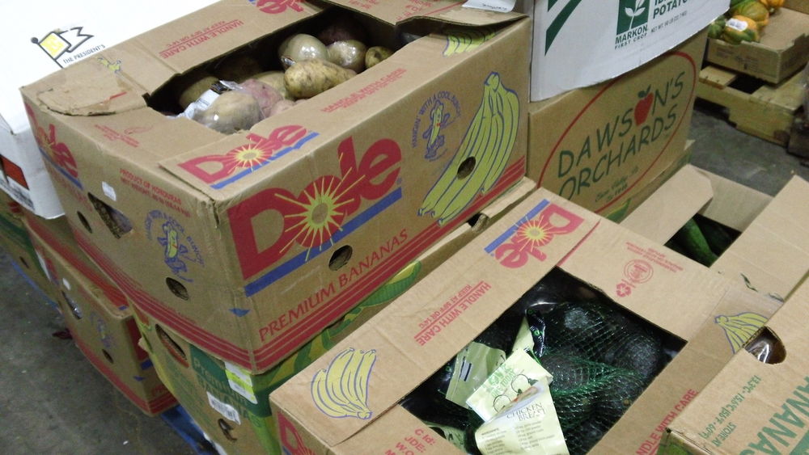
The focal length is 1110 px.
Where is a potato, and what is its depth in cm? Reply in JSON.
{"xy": [315, 77], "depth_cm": 141.7}
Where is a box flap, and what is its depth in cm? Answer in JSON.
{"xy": [440, 315], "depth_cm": 135.1}
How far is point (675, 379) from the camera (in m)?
1.268
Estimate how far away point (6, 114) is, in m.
1.416
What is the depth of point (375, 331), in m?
1.335
